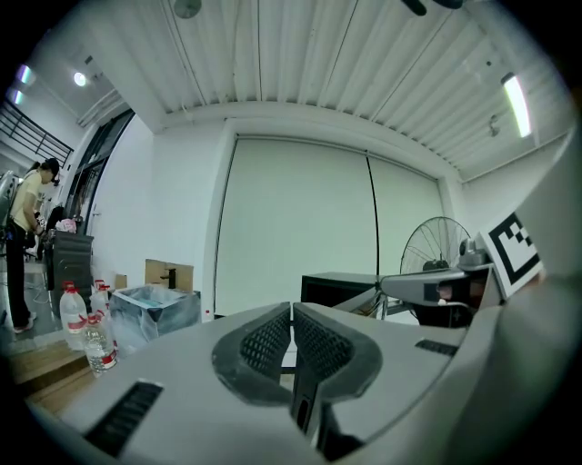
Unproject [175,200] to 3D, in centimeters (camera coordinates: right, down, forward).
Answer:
(-112.3, -34.0, 110.6)

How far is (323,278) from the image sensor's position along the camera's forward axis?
0.60 m

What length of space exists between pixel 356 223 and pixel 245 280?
1.31 m

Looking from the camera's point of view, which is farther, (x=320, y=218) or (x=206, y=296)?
(x=320, y=218)

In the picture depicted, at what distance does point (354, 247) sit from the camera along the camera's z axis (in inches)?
55.53

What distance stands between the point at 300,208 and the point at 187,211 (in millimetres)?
1111

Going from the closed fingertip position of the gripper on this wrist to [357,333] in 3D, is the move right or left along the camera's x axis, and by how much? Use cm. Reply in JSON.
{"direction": "right", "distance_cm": 2.6}

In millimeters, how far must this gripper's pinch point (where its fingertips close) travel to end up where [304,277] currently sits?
584

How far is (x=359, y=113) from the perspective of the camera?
52.33 inches

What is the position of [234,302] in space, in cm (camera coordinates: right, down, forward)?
(-54.4, 67.0, 120.8)

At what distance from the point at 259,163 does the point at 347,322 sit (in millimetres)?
1688

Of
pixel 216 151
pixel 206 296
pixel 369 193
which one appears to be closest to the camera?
pixel 206 296

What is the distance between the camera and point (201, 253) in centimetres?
105.3

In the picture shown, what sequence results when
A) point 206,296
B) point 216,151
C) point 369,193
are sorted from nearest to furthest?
point 206,296, point 216,151, point 369,193

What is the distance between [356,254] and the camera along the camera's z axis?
140.0 cm

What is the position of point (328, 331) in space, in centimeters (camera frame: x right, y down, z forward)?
(2.2, 5.6, 6.8)

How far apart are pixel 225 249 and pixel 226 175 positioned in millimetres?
812

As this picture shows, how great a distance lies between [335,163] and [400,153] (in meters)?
1.14

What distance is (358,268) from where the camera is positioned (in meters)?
1.38

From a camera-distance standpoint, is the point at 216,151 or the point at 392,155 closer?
the point at 216,151

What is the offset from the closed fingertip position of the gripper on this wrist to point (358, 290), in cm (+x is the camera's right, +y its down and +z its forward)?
(25.7, 16.2, 36.5)

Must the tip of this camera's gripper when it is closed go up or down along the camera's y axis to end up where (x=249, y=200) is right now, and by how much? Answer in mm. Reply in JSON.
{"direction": "up", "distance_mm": 413}

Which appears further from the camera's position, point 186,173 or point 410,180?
point 410,180

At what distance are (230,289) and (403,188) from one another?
261.3 centimetres

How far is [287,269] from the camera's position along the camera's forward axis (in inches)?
51.53

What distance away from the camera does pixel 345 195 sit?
1.50m

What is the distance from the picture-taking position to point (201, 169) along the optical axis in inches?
46.22
